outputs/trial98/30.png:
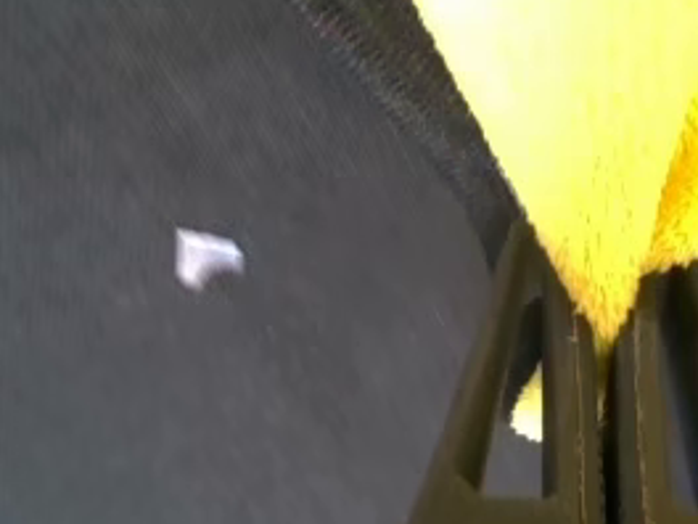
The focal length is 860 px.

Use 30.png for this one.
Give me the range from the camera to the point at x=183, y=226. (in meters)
About 0.192 metres
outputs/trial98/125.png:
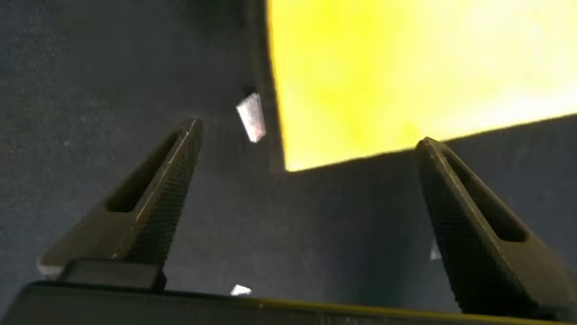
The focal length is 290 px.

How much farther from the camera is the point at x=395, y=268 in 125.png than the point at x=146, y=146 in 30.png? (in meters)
0.057 metres
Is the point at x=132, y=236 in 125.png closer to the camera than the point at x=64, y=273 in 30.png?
Yes
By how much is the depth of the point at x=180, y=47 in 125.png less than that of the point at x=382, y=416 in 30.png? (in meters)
0.062 metres
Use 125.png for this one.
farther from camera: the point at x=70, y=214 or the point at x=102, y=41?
The point at x=70, y=214
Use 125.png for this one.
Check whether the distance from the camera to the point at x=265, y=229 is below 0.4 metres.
Yes
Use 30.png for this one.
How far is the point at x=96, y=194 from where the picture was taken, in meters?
About 0.192 metres
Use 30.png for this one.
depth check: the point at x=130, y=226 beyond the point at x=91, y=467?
No
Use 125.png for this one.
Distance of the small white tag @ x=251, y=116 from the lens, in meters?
About 0.167 metres
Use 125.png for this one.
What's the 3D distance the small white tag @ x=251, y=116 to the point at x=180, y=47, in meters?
About 0.051 metres
